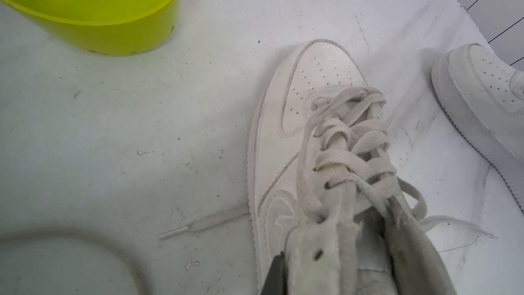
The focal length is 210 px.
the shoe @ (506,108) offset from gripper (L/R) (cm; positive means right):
+24.0
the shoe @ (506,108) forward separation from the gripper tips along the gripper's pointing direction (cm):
16.4
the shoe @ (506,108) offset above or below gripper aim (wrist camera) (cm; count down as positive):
-1.6
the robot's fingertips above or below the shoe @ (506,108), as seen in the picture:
below
